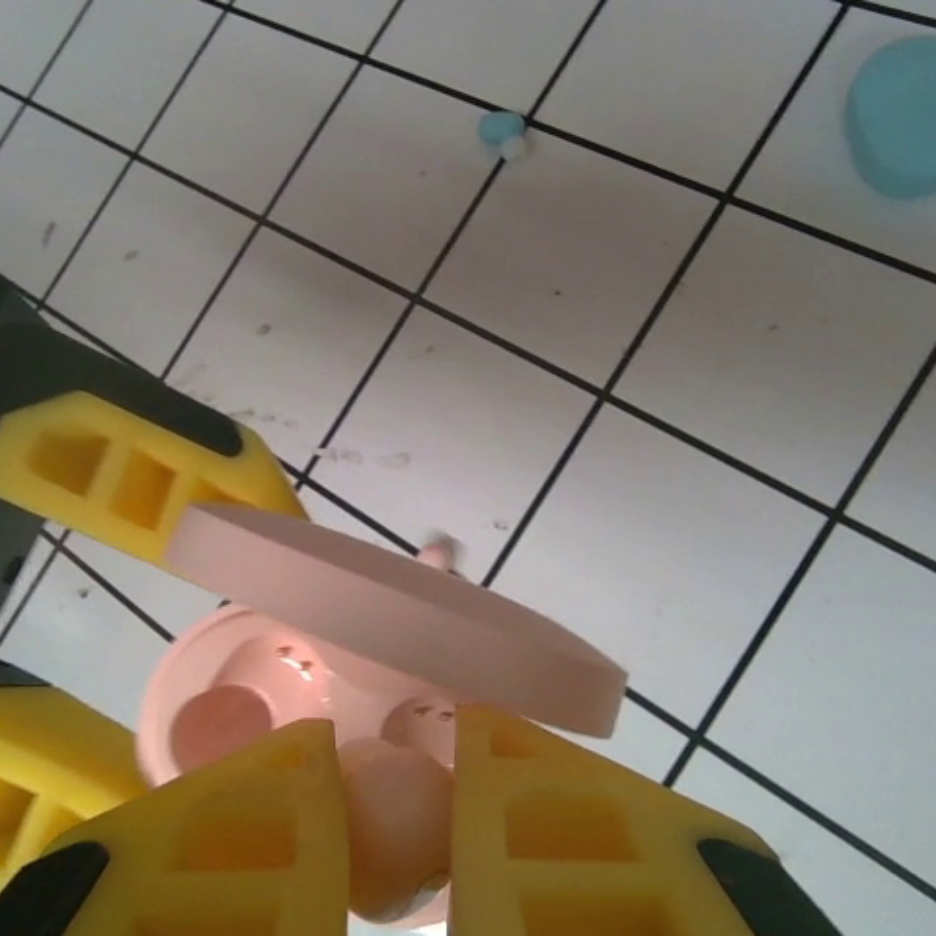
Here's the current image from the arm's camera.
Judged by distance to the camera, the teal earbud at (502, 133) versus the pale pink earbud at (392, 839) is farther.
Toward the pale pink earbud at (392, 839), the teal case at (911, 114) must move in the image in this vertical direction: down.
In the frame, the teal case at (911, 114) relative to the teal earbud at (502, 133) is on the right.
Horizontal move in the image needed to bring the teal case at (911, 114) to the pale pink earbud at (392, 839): left.
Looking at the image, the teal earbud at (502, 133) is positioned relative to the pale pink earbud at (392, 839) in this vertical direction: up.
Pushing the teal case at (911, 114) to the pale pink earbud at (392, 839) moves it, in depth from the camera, closer
